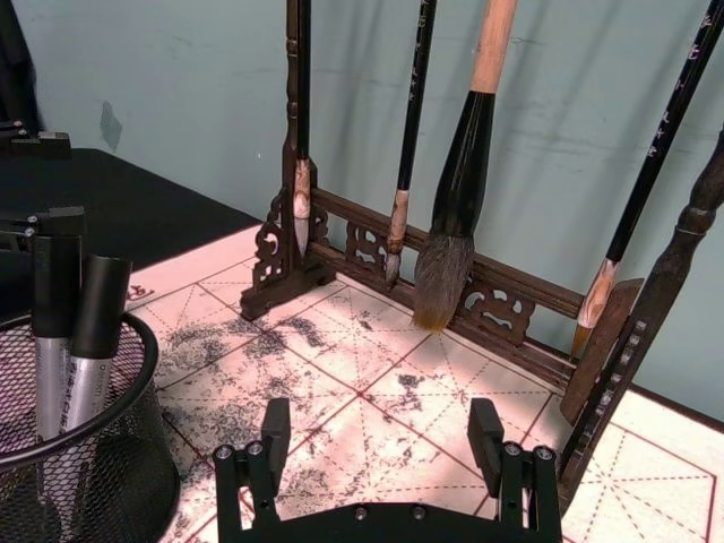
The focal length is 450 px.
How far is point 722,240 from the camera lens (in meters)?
0.273

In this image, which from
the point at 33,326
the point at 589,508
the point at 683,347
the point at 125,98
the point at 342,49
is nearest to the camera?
the point at 33,326

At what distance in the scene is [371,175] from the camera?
421 millimetres

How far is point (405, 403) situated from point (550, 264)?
16.1 centimetres

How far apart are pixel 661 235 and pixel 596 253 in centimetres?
4.3

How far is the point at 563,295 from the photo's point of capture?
23.2cm

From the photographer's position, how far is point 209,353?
1.066 ft

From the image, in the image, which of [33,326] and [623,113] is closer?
[33,326]

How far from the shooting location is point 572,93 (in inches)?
11.73

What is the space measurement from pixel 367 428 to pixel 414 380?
5.5cm

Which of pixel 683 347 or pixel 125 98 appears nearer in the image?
pixel 683 347

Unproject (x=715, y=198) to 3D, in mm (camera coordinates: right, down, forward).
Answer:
(142, -29, 175)

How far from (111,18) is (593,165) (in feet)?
1.984

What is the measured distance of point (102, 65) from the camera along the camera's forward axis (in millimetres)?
623

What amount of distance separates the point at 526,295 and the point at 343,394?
135 millimetres

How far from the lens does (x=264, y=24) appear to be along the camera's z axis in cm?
42.9

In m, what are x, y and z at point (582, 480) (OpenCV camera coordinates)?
(0.129, 0.121, 0.255)

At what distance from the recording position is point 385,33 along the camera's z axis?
0.360 metres

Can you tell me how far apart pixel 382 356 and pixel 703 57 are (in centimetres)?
24.9

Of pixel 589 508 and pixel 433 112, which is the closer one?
pixel 589 508

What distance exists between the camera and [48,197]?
1.774 ft

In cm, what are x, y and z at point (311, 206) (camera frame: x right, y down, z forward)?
(-3.5, -4.9, 33.3)

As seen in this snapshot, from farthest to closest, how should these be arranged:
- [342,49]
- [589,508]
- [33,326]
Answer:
1. [342,49]
2. [589,508]
3. [33,326]
